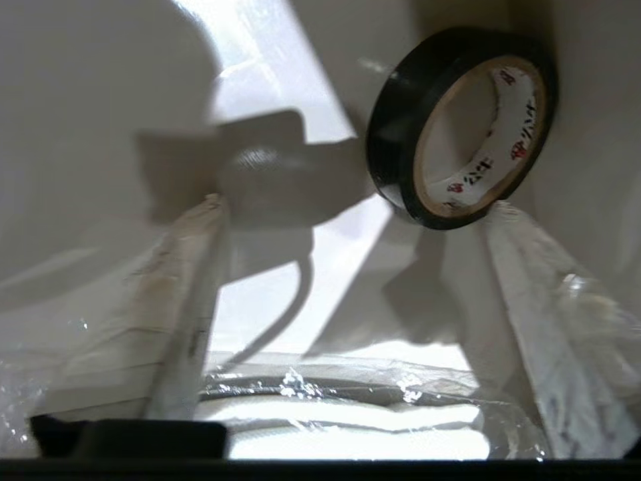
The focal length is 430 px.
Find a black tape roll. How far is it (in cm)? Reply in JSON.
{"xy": [464, 52], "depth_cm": 12.1}
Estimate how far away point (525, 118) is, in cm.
14.9
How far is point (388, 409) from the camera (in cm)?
20.7
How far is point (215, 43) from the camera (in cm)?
10.9
